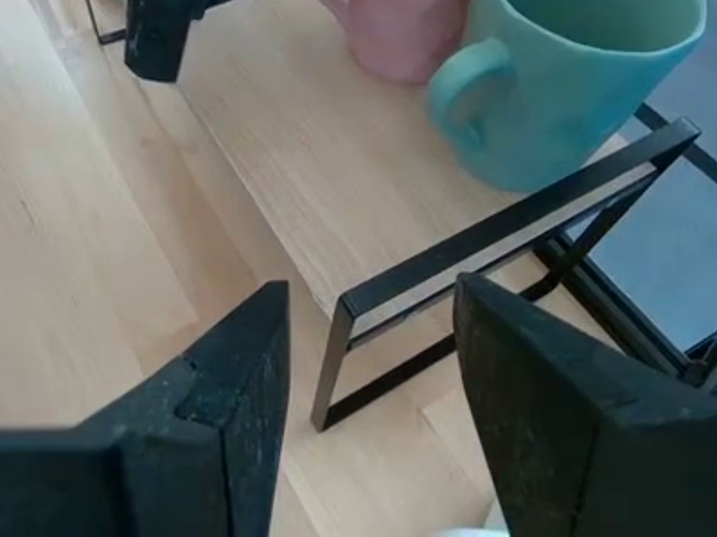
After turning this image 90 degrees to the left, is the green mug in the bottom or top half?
Top
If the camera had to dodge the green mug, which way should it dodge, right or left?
Left
